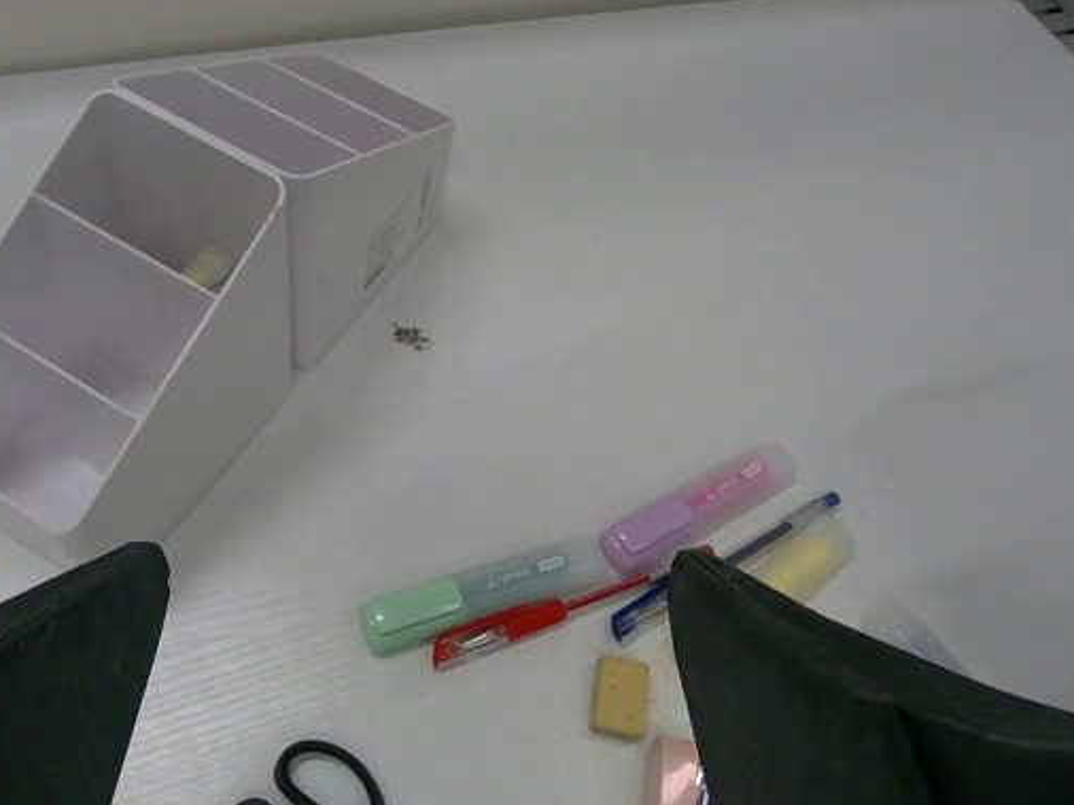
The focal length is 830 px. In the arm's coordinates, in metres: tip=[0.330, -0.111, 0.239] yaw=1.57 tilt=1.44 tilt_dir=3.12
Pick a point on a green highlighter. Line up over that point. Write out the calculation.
Green highlighter: at (402, 619)
Going straight down, the gripper lands at: (373, 791)
Gap right in the picture: about 0.010 m
Gap up in the picture: about 0.069 m
Picture right, in the arm's axes = (cos(yaw), sin(yaw)) = (cos(1.57), sin(1.57)) = (0.001, 1.000)
Picture up, in the arm's axes = (-sin(yaw), cos(yaw)) = (-1.000, 0.001)
Move = gap right * picture right + gap up * picture up = 0.010 * (0.001, 1.000) + 0.069 * (-1.000, 0.001) = (-0.069, 0.010) m
Goal = tip + move = (0.330, -0.111) + (-0.069, 0.010) = (0.261, -0.101) m
Distance to move = sqrt((-0.069)^2 + 0.010^2) = 0.070 m
Already lined up (within 0.02 m)? 0.070 >= 0.02, so no
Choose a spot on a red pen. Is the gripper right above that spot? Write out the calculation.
Red pen: at (521, 623)
Going straight down, the gripper lands at: (373, 791)
Gap right in the picture: about 0.063 m
Gap up in the picture: about 0.072 m
Picture right, in the arm's axes = (cos(yaw), sin(yaw)) = (cos(1.57), sin(1.57)) = (0.001, 1.000)
Picture up, in the arm's axes = (-sin(yaw), cos(yaw)) = (-1.000, 0.001)
Move = gap right * picture right + gap up * picture up = 0.063 * (0.001, 1.000) + 0.072 * (-1.000, 0.001) = (-0.072, 0.063) m
Goal = tip + move = (0.330, -0.111) + (-0.072, 0.063) = (0.258, -0.048) m
Distance to move = sqrt((-0.072)^2 + 0.063^2) = 0.096 m
Lined up (within 0.02 m)? 0.096 >= 0.02, so no
